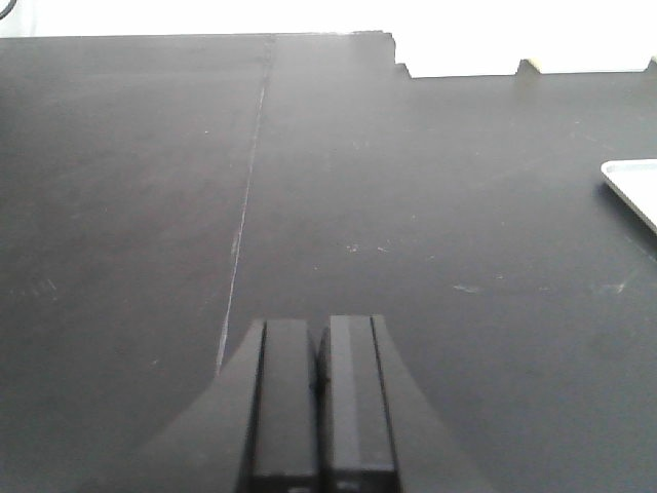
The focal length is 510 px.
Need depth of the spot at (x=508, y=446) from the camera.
Roughly 23 centimetres.
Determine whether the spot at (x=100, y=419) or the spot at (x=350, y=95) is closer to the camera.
The spot at (x=100, y=419).
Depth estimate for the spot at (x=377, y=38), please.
Roughly 76 centimetres.
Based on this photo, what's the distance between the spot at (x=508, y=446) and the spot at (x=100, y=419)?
Roughly 19 centimetres.
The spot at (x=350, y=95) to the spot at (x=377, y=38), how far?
Roughly 23 centimetres.
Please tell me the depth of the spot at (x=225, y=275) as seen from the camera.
Roughly 33 centimetres.
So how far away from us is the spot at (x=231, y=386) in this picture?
Roughly 9 centimetres.
